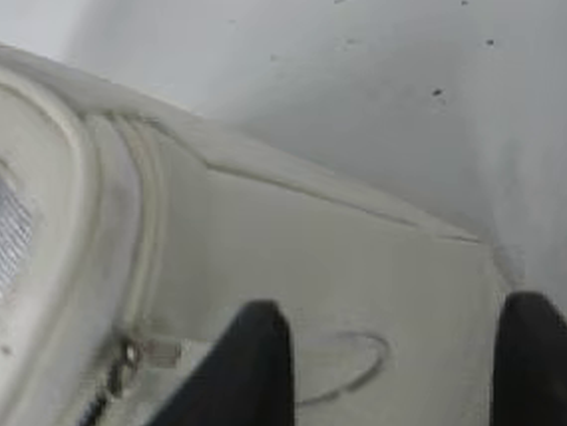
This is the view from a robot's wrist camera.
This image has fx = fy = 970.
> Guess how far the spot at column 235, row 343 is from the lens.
roughly 107 mm
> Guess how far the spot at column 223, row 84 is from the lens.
roughly 342 mm
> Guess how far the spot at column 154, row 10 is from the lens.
roughly 381 mm
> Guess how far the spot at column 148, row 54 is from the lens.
roughly 376 mm
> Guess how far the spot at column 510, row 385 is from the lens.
roughly 104 mm
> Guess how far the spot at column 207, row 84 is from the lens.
roughly 348 mm
